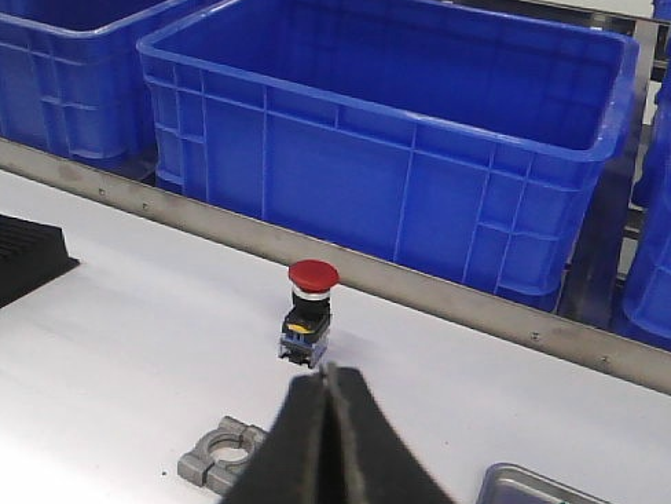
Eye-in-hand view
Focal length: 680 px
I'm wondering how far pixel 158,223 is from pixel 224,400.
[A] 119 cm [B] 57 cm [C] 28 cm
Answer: [C] 28 cm
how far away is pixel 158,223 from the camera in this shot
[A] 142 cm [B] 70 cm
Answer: [B] 70 cm
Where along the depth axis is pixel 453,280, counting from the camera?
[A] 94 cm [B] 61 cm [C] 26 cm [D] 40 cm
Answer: [B] 61 cm
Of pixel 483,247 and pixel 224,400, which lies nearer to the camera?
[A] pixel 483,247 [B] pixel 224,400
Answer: [B] pixel 224,400
